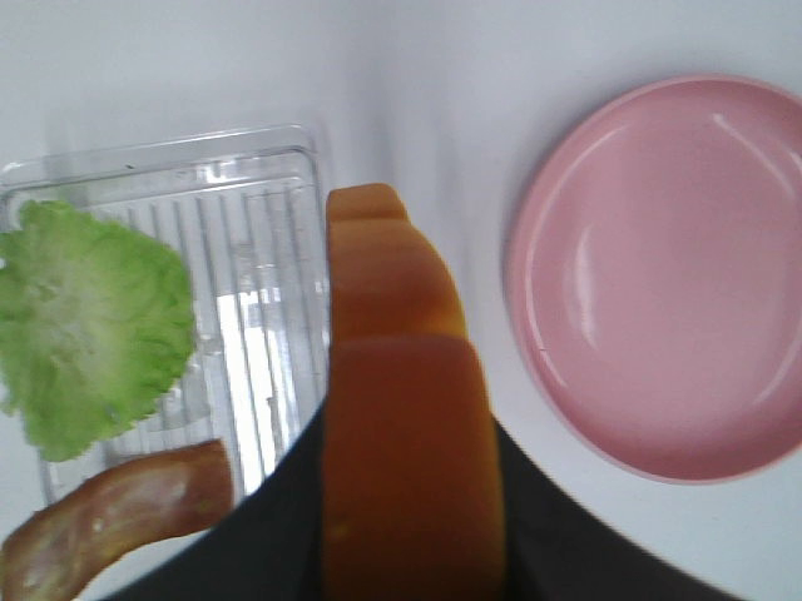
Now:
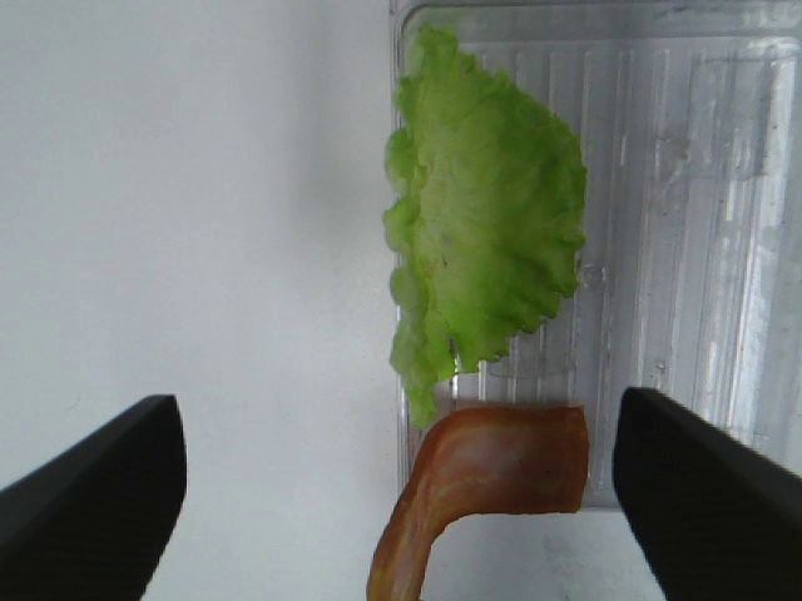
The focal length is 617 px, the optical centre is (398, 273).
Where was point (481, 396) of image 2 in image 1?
[145, 448]
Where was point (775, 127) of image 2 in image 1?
[301, 230]
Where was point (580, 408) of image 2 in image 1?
[219, 441]
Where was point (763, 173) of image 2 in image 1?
[303, 259]
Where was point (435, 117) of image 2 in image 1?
[61, 253]
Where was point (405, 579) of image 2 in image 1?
[46, 573]
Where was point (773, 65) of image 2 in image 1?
[290, 194]
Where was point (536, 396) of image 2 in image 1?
[187, 439]
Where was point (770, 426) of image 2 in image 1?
hidden
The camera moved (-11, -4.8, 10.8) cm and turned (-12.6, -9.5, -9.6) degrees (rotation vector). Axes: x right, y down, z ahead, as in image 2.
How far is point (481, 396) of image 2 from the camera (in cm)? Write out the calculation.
Same point in image 1: (145, 448)
Lens distortion: small
With the camera's turn undone = (145, 448) rotated by (12.6, 9.5, 9.6) degrees = (251, 271)
Parallax in x = 251 - 481 = -230 px
Pixels from centre = 251 - 398 = -147 px
Depth = (focal length * move right - pixels from centre * move ahead) / parallax = (617 * (-11) - (-147) * 10.8) / (-230) = (-6787 - (-1587.6)) / (-230) = -5199.4 / (-230) = 22.6 cm
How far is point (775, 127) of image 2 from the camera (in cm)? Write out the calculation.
Same point in image 1: (301, 230)
Lens distortion: small
With the camera's turn undone = (301, 230) rotated by (12.6, 9.5, 9.6) degrees = (423, 83)
Parallax in x = 423 - 775 = -352 px
Pixels from centre = 423 - 398 = 25 px
Depth = (focal length * move right - pixels from centre * move ahead) / parallax = (617 * (-11) - 25 * 10.8) / (-352) = (-6787 - 270) / (-352) = -7057 / (-352) = 20.0 cm
